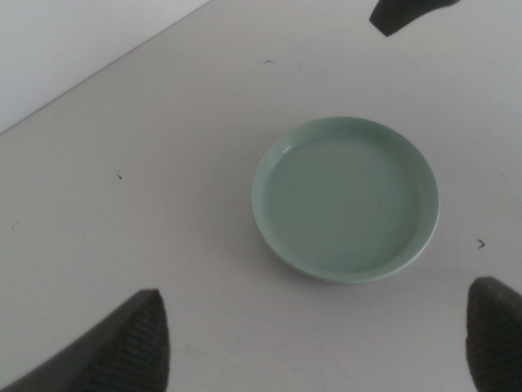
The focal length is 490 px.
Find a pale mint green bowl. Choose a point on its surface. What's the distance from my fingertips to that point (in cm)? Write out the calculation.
Where the fingertips would meet: at (320, 324), depth ≈ 11.9 cm
Pale mint green bowl: at (346, 199), depth ≈ 52.5 cm
Ahead = object depth - fingertip depth = 52.5 - 11.9 = 40.6 cm
Right of the fingertips ≈ 4.1 cm
Down from the fingertips ≈ -2.7 cm
Total distance = √(ahead² + right² + down²) = √(40.6² + 4.1² + (-2.7)²) = 40.9 cm
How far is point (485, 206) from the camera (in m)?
0.512
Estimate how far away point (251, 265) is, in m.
0.489
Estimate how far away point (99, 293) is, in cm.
48.0
